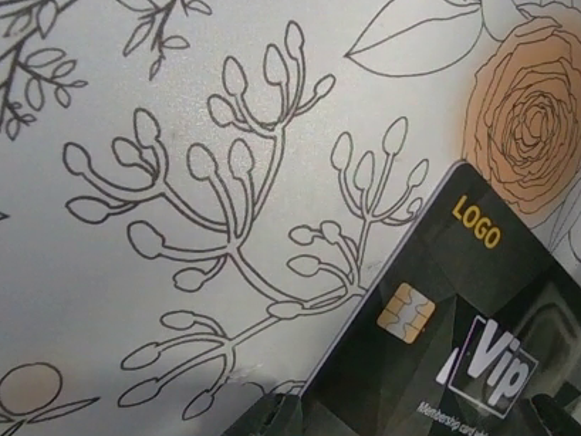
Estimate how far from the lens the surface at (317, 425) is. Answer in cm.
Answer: About 10.4 centimetres.
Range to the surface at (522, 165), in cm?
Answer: About 10.9 centimetres.
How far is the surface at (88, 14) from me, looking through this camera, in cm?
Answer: About 6.7 centimetres.
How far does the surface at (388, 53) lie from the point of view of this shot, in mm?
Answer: About 86 millimetres.
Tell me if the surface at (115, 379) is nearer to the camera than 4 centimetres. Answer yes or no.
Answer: No.
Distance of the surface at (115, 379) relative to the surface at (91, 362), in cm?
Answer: About 0.4 centimetres.
